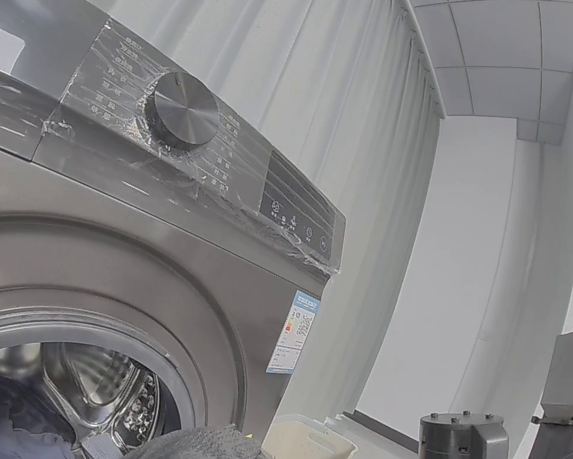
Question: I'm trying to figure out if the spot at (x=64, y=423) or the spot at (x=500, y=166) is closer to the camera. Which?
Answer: spot at (x=64, y=423)

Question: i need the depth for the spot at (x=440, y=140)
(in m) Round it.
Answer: 2.8

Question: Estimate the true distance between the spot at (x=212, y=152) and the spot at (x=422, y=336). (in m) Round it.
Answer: 2.5

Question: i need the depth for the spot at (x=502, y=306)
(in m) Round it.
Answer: 2.1

